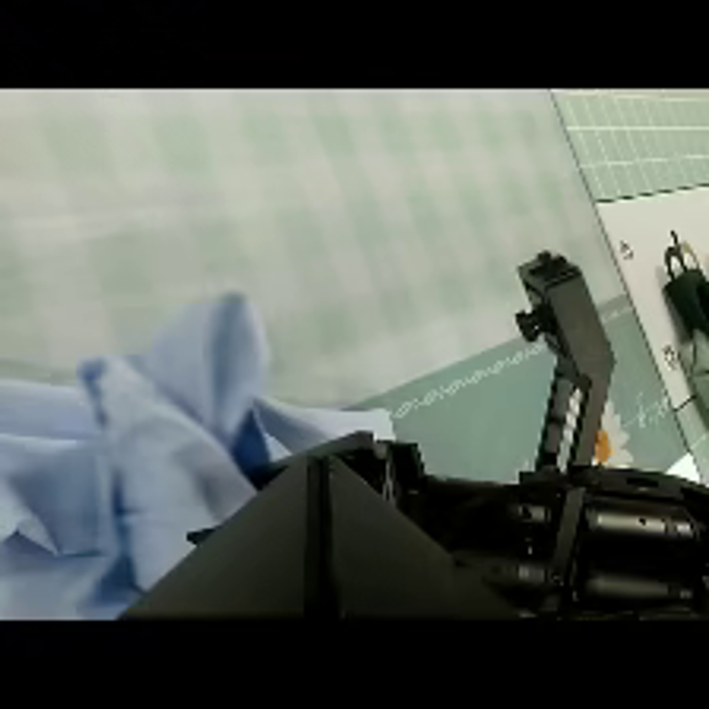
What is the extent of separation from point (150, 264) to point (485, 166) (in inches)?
16.20

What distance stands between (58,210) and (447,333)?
1.108 ft

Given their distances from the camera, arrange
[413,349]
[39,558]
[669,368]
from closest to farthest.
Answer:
[39,558] < [413,349] < [669,368]

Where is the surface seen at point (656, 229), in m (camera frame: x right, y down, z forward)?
(0.421, -0.177, 0.979)

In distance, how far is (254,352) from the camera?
0.507m

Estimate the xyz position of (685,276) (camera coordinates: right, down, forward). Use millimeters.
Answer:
(441, -112, 946)

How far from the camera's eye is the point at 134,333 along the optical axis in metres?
0.452

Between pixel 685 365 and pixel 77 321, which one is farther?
pixel 685 365

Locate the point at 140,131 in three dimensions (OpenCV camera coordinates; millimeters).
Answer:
(-123, -153, 493)

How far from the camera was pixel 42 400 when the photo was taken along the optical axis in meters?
0.406

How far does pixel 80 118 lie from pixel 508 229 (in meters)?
0.436

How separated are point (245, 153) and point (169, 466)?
0.238 meters

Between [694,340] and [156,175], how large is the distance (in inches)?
28.89

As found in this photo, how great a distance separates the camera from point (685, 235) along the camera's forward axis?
1033mm

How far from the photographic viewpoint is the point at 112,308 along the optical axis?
44.7 cm

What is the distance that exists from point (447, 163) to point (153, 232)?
0.339 meters

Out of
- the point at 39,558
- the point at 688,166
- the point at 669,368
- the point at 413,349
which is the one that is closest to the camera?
the point at 39,558

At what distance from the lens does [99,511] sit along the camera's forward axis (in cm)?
41.1

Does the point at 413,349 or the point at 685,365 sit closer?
the point at 413,349

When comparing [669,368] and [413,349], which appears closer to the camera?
[413,349]

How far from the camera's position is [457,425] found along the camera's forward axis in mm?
626

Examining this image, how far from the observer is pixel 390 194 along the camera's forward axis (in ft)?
2.116

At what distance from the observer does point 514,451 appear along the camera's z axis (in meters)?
0.665
